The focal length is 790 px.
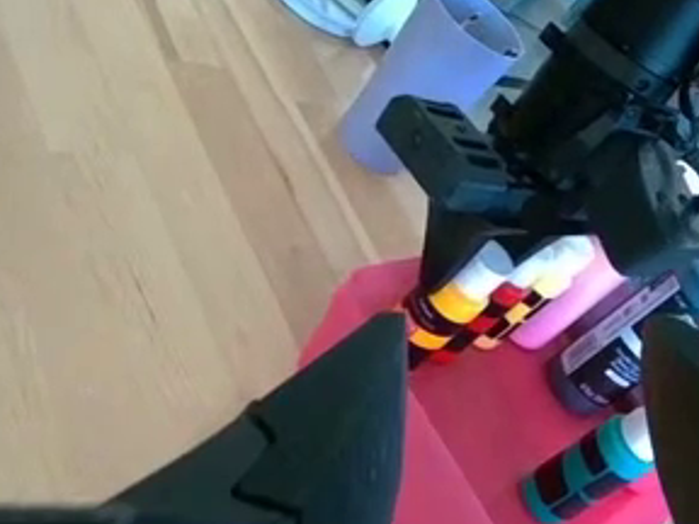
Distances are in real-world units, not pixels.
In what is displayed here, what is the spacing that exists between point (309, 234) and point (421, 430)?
17.6 centimetres

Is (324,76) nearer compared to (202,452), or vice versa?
(202,452)

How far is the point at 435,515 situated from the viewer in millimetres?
360

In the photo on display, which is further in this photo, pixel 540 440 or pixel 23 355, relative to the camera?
pixel 540 440

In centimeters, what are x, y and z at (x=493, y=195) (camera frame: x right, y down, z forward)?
(6.0, -2.8, 31.9)

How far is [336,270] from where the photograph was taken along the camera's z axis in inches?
19.16

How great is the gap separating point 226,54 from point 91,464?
318mm

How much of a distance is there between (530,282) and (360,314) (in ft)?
0.374

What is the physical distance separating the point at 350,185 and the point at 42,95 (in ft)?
0.653

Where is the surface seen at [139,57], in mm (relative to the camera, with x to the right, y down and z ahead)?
(-129, -129, 507)

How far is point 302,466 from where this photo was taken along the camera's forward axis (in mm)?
67

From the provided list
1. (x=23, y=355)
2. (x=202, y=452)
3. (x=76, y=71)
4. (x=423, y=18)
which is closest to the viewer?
(x=202, y=452)

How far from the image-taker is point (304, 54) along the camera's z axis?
0.619 metres

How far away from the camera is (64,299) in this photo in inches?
14.78

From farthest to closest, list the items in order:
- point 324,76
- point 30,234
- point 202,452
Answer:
1. point 324,76
2. point 30,234
3. point 202,452

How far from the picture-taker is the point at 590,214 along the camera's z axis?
13.49 inches

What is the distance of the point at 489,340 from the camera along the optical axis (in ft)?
1.662

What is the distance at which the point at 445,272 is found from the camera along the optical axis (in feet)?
1.283

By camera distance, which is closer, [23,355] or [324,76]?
[23,355]

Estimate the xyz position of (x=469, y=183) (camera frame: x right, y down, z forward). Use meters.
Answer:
(0.047, -0.031, 0.303)

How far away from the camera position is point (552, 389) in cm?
52.9

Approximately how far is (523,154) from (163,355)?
0.626 feet

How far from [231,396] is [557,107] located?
0.669 feet
